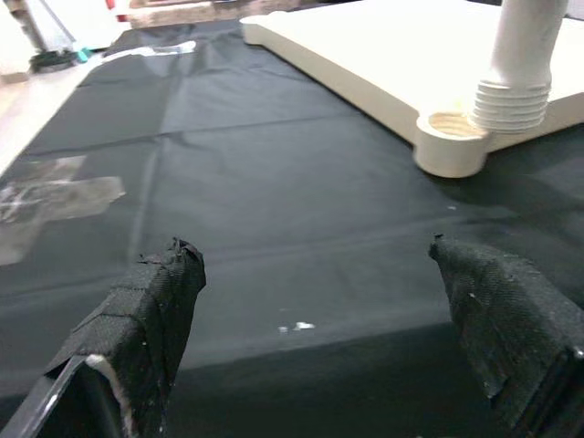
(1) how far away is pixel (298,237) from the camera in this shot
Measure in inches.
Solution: 9.6 inches.
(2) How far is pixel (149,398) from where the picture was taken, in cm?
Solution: Around 7.1 centimeters.
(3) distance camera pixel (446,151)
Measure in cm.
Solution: 27.4 centimeters.
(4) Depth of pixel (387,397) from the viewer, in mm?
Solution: It's 178 millimeters away.
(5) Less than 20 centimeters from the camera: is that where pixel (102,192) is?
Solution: no
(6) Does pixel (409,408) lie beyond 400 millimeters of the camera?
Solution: no
